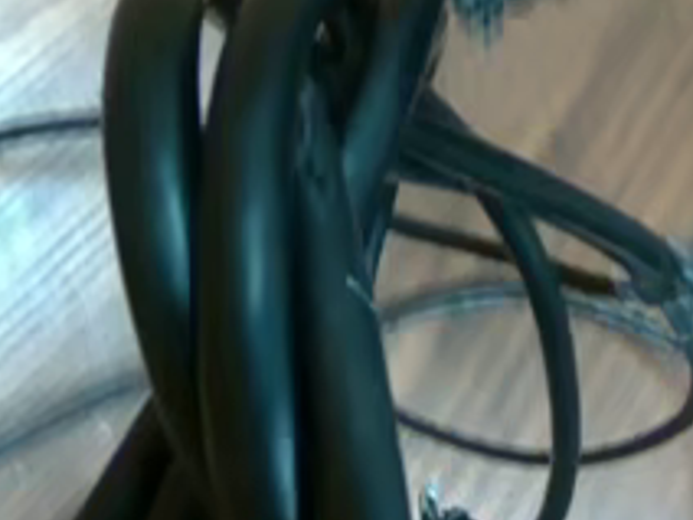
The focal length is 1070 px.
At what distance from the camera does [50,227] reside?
270 millimetres

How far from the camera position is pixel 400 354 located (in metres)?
0.29

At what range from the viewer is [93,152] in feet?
0.90

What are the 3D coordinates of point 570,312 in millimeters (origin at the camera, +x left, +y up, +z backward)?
(-67, -15, -315)

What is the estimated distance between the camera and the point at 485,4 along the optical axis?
0.339ft

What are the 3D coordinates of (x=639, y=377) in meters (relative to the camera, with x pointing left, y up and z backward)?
(-0.089, -0.035, -0.319)

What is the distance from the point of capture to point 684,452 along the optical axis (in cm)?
32.1

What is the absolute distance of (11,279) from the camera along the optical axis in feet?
0.87

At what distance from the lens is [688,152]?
1.105 ft

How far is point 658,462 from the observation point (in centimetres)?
31.7

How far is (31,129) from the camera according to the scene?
271 millimetres
